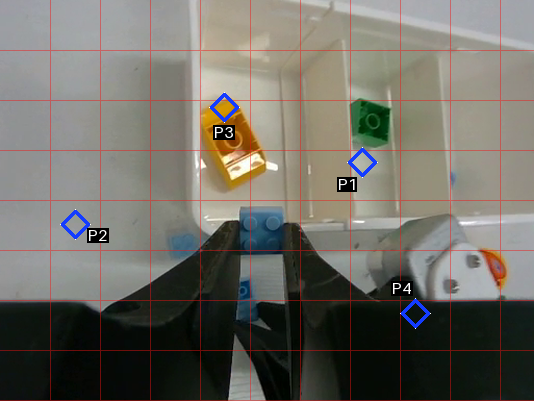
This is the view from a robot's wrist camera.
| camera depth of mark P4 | 1.3 inches |
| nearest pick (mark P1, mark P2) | mark P2 |
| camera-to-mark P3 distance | 11.6 inches |
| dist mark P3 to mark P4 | 10.8 inches |
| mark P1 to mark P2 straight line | 9.0 inches |
